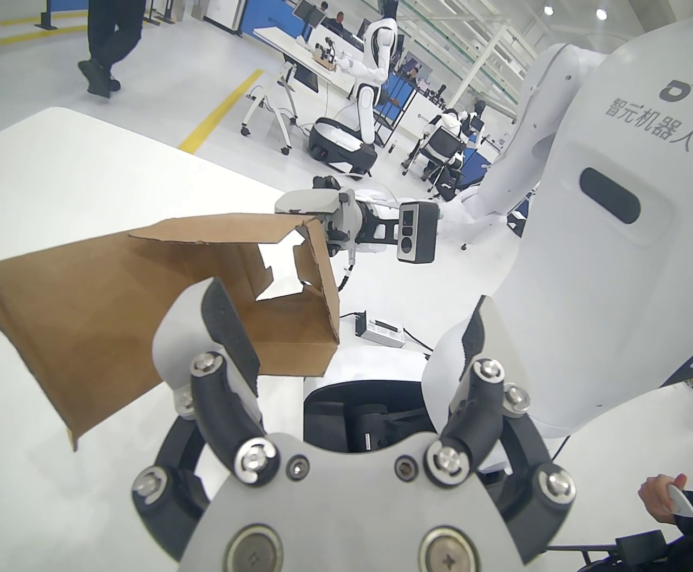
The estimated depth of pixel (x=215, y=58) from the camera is 3385 mm.
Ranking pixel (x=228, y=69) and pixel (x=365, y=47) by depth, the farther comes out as pixel (x=228, y=69).
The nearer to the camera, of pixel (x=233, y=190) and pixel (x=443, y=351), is pixel (x=443, y=351).
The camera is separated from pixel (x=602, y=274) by 213 mm.
